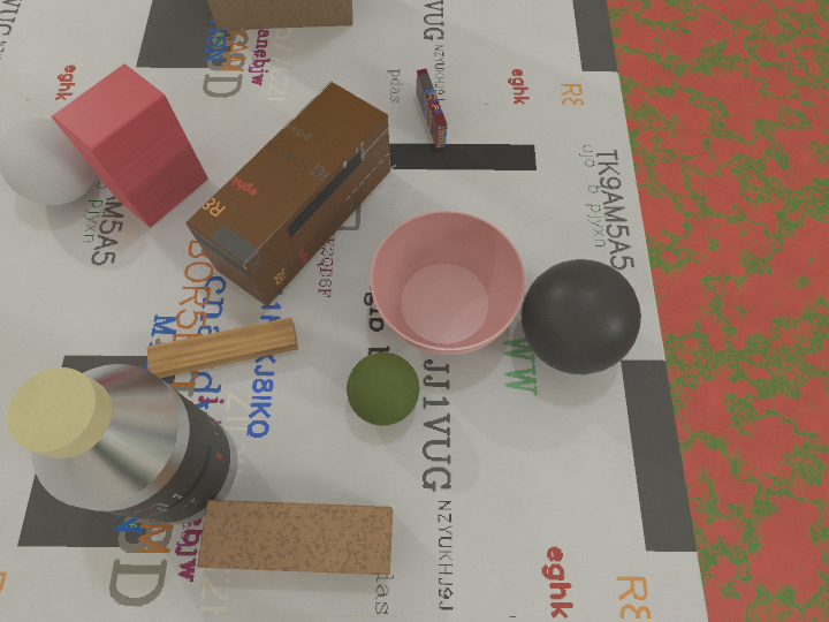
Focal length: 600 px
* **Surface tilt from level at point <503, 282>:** 60°
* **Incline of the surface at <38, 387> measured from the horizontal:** 0°
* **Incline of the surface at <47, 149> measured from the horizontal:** 35°
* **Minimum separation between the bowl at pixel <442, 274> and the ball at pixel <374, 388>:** 0.008m
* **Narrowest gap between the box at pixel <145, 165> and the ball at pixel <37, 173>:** 0.008m
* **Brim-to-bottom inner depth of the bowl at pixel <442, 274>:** 0.035m
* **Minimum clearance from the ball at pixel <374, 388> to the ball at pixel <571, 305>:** 0.064m
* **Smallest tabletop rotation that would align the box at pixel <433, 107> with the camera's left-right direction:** 74°
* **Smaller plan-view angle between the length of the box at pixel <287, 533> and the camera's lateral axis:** 2°
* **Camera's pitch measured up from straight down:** 23°
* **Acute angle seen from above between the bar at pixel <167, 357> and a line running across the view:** 13°
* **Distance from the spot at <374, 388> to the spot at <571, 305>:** 0.109m
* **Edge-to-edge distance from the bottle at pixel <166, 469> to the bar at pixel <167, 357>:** 0.025m
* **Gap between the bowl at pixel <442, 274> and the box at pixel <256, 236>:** 0.044m
